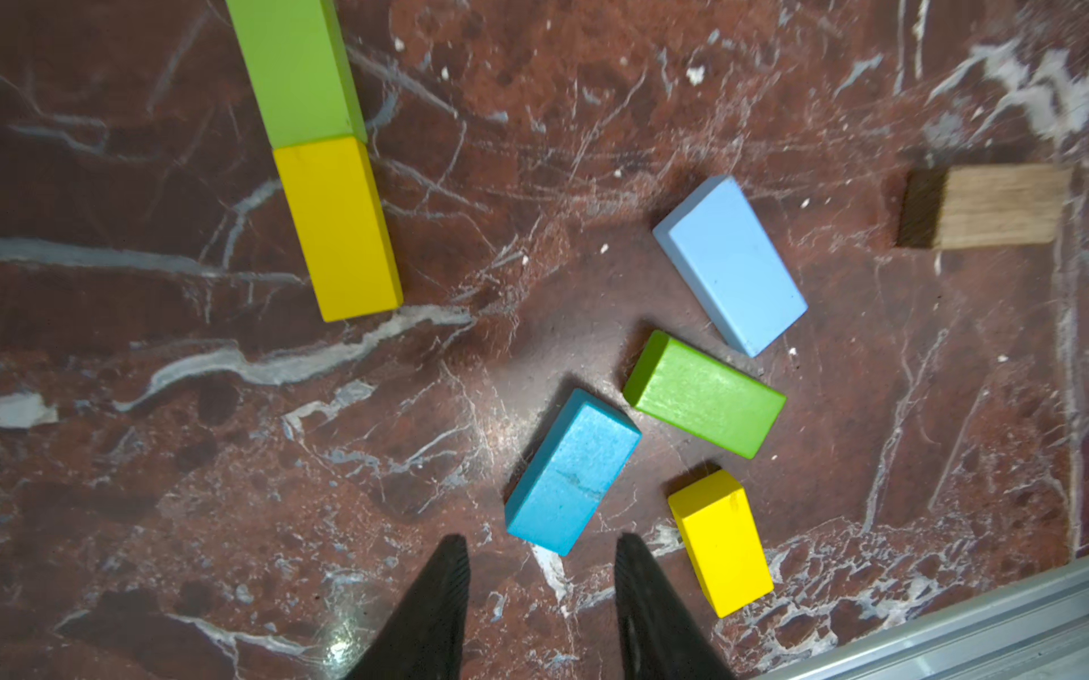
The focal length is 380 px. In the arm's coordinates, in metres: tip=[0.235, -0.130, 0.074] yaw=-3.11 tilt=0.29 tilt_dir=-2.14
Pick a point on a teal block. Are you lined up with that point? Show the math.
Teal block: at (572, 471)
Going straight down, the gripper lands at: (516, 430)
Error right in the picture ≈ 0.020 m
Error up in the picture ≈ -0.011 m
Picture right, in the arm's axes = (cos(yaw), sin(yaw)) = (cos(-3.11), sin(-3.11)) = (-1.000, -0.032)
Picture up, in the arm's axes = (-sin(yaw), cos(yaw)) = (0.032, -1.000)
Move = error right × picture right + error up × picture up = 0.020 × (-1.000, -0.032) + (-0.011) × (0.032, -1.000) = (-0.020, 0.010) m
Goal = tip + move = (0.235, -0.130) + (-0.020, 0.010) = (0.215, -0.120) m
Length of the move = √((-0.020)² + 0.010²) = 0.022 m
Lined up (within 0.02 m)? 0.022 ≥ 0.02, so no
